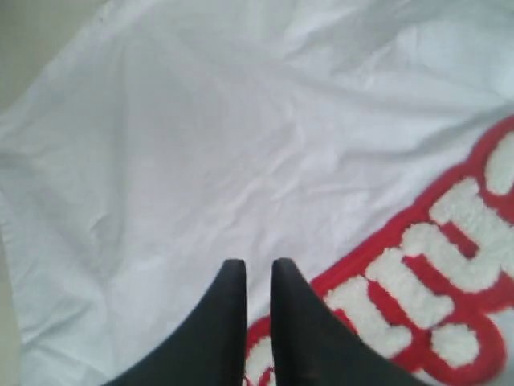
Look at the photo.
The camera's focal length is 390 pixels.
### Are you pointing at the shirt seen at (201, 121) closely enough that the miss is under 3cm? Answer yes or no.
No

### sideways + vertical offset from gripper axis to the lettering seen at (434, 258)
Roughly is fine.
Right 9cm and down 4cm

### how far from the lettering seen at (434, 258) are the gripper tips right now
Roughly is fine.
12cm

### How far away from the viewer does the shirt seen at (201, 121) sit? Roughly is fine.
31cm

